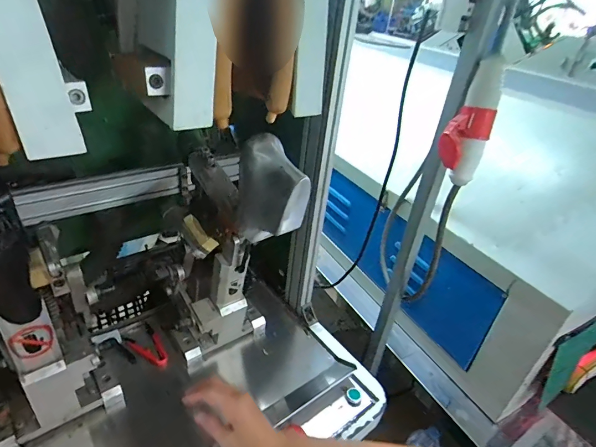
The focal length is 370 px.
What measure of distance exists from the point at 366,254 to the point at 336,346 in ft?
1.131

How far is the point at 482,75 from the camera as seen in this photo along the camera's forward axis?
0.569 metres

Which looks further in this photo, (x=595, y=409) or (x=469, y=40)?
(x=595, y=409)

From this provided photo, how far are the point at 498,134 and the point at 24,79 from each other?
1.175 meters

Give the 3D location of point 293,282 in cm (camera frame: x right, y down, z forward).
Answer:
(-1.1, 13.7, 84.5)

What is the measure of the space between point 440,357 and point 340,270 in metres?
0.396

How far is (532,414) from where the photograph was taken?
0.819 m

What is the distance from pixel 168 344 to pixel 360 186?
65.3 centimetres

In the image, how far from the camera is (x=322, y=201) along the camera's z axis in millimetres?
704

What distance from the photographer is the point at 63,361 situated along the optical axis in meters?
0.555

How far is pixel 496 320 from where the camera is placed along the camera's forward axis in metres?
0.781

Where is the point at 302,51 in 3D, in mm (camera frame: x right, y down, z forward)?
(6, -202, 432)

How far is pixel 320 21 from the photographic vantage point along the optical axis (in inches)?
16.81

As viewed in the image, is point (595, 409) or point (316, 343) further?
point (595, 409)

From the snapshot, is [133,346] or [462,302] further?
[462,302]

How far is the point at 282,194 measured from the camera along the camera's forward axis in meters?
0.423

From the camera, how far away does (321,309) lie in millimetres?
1197

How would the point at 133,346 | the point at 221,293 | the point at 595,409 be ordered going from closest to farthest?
the point at 221,293 → the point at 133,346 → the point at 595,409

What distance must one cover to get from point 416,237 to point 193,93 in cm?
57.0

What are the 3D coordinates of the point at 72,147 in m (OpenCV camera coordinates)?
(-0.210, -0.070, 0.343)

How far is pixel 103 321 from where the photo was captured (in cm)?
77.8

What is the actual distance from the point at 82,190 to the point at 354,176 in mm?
696

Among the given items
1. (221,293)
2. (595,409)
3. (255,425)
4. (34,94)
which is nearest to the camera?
(34,94)
